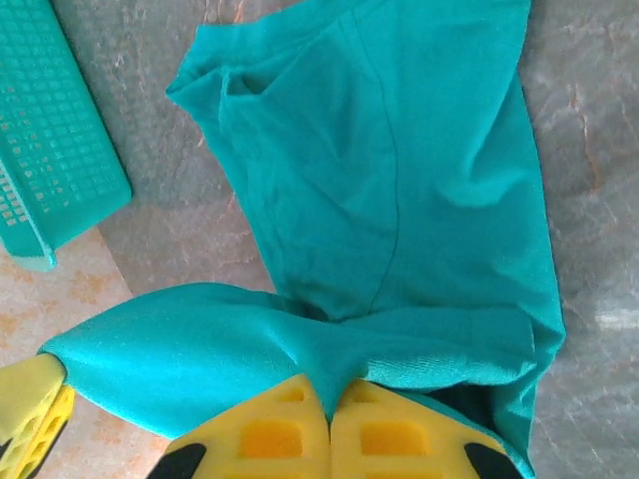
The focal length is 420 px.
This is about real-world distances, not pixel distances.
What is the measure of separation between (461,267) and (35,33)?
1.422ft

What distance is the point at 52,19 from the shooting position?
0.407 metres

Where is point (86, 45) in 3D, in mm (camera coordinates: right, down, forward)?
(-220, -183, 399)

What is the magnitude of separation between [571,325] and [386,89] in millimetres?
135

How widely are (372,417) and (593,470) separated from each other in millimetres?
206

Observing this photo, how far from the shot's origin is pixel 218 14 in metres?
0.260

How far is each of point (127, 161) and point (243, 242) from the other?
7.39 inches

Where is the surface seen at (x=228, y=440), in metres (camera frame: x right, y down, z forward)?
(-0.014, 0.031, 0.065)

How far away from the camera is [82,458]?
63.4 cm

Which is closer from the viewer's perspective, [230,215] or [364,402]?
[364,402]

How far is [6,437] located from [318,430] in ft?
0.642

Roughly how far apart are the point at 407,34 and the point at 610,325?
0.487 feet

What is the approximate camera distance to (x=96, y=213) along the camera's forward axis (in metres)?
0.421

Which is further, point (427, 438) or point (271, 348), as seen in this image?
point (271, 348)

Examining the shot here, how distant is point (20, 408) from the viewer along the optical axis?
19.6 centimetres

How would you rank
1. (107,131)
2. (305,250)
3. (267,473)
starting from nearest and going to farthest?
(267,473), (305,250), (107,131)

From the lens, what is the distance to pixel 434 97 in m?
0.173

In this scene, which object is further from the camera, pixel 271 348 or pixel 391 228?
pixel 391 228

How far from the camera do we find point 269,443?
72 mm

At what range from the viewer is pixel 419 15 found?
16.2 centimetres

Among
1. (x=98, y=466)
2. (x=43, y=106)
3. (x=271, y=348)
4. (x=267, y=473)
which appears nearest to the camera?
(x=267, y=473)

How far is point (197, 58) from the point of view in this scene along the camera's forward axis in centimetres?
26.9

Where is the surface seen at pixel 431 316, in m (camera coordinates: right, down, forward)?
(0.052, 0.036, 0.194)
